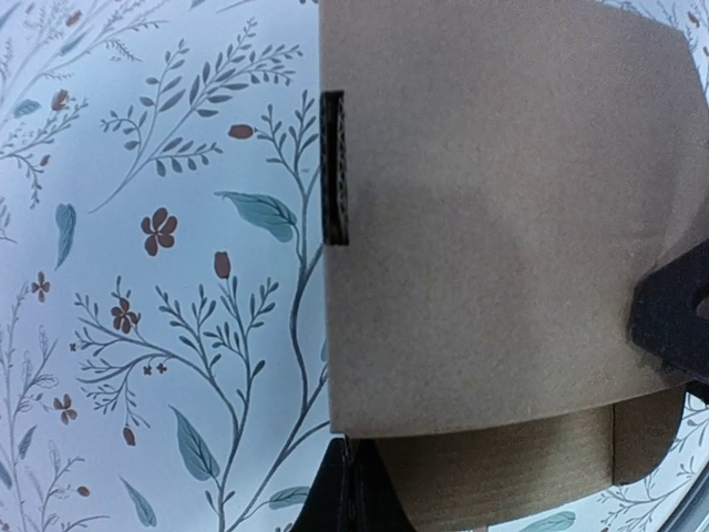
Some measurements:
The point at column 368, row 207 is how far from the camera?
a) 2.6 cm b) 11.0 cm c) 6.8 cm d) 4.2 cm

c)

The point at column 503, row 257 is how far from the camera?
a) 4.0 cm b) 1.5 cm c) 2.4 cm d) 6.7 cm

d)

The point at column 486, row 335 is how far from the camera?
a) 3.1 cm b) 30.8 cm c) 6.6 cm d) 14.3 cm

c)

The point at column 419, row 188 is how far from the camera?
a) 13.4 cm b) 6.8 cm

b)

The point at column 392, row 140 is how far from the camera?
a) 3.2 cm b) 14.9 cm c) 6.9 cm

c)

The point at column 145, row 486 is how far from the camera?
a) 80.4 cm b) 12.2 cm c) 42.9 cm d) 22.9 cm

b)

